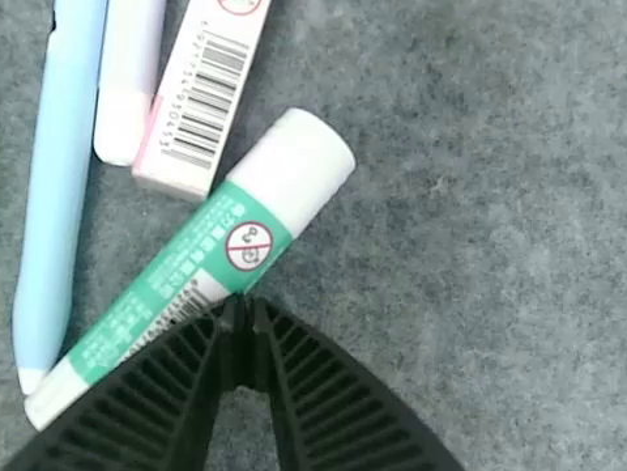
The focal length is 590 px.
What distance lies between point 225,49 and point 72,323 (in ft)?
0.223

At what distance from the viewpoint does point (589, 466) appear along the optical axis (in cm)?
15.2

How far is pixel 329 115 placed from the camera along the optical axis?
140mm

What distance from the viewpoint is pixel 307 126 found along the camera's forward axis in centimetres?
12.1

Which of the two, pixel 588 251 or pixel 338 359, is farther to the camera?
pixel 588 251

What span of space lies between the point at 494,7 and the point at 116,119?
3.81 inches

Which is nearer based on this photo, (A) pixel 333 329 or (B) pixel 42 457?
(B) pixel 42 457

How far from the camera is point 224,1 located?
4.79 inches

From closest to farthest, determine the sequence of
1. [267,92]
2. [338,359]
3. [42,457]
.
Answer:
[42,457], [338,359], [267,92]

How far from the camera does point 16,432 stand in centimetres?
12.5

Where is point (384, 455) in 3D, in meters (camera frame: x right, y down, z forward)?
(0.010, 0.032, 0.086)

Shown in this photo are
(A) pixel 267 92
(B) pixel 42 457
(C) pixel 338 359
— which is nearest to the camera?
(B) pixel 42 457

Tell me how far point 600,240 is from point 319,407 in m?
0.097

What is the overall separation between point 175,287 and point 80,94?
0.147 feet

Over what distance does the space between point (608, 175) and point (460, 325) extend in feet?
0.181

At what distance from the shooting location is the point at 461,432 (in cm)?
14.5

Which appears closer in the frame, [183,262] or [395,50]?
[183,262]

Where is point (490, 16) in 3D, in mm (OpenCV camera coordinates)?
(44, -55, 149)

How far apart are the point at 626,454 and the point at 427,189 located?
0.084 metres

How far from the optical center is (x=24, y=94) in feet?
0.415

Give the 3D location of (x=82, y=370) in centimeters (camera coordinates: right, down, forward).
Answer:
(-4.6, 2.7, 11.6)

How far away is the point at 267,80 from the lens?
138mm

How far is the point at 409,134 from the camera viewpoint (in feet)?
0.473
